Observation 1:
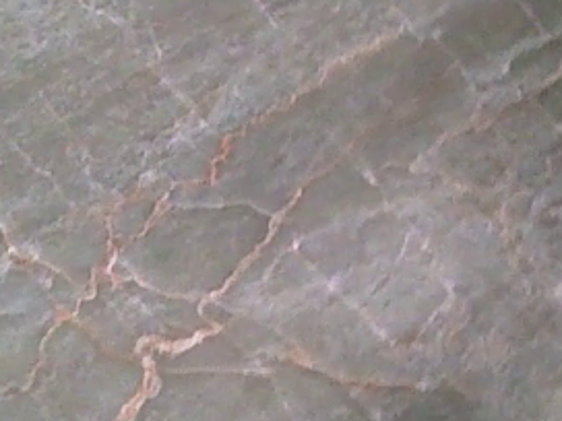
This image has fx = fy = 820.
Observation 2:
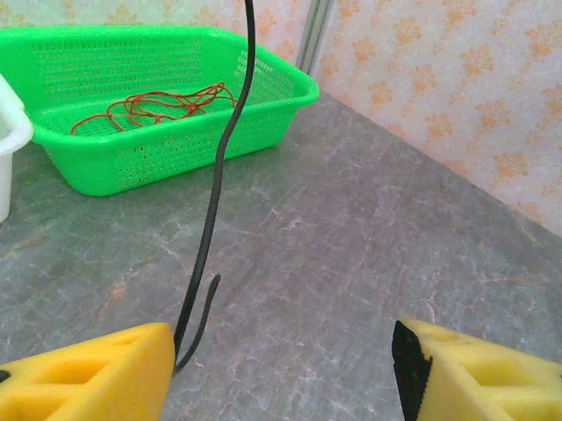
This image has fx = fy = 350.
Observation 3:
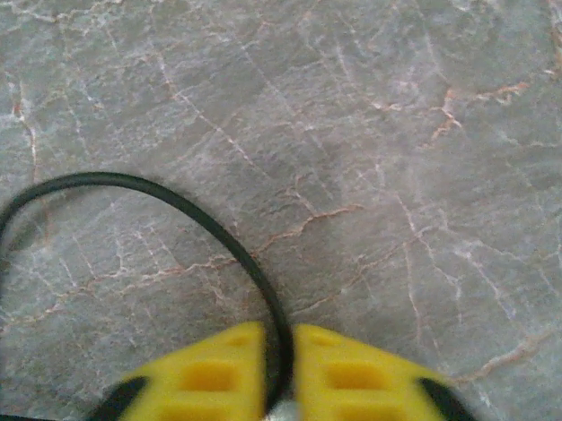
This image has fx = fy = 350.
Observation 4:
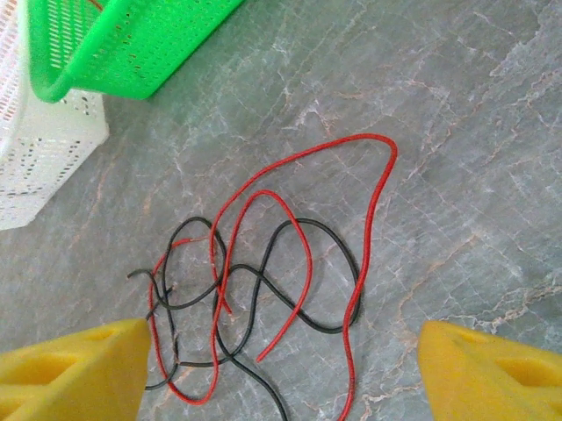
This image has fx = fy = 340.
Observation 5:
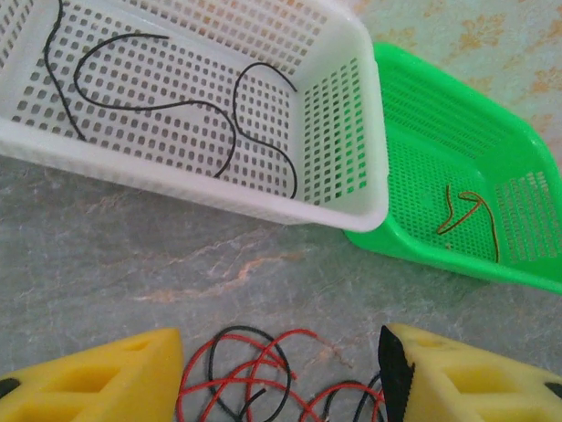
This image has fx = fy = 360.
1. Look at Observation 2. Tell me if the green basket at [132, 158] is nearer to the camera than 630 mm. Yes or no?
Yes.
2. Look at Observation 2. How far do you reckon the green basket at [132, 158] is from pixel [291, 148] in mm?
Roughly 260 mm in a straight line.
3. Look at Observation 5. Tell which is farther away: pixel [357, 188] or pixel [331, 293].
Pixel [331, 293] lies farther out.
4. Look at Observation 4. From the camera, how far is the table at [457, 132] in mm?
Looks like 189 mm.
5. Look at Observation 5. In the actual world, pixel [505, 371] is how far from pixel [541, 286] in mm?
The distance is about 423 mm.
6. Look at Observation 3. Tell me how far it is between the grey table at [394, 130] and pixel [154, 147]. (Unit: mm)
About 62 mm, straight-line.
